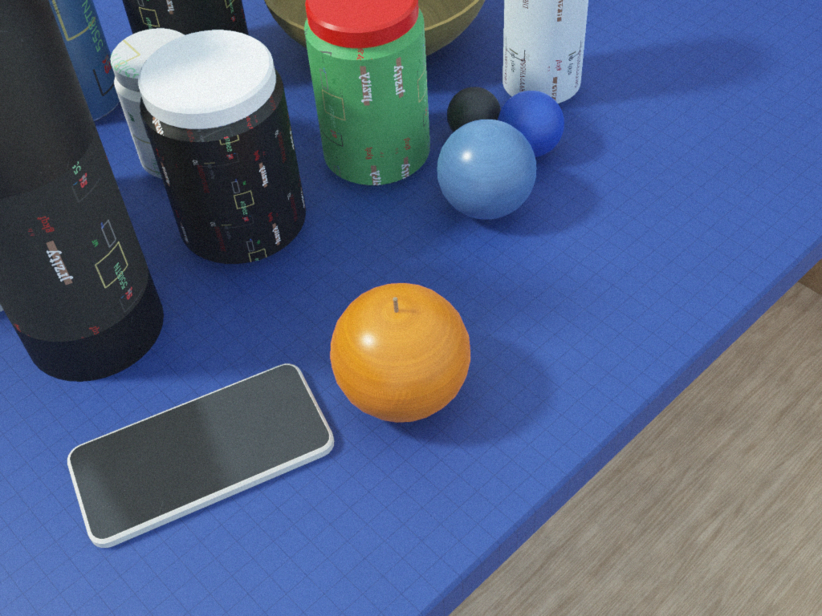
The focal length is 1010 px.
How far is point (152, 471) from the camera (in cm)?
56.9
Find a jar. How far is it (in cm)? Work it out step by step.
Location: (223, 145)
Opposite edges: (191, 34), (263, 257)
Apparent size = sqrt((263 - 191)^2 + (257 - 34)^2) = 234 px
Real size ≈ 14.9 cm
Distance = focal length * real size / apparent size = 1010 * 14.9 / 234 = 64.3 cm
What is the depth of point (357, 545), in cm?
54.2
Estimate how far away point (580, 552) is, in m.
1.495
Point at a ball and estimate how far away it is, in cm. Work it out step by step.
Location: (486, 169)
Opposite edges: (486, 119), (486, 219)
Apparent size = 219 - 119 = 100 px
Real size ≈ 6.5 cm
Distance = focal length * real size / apparent size = 1010 * 6.5 / 100 = 65.7 cm
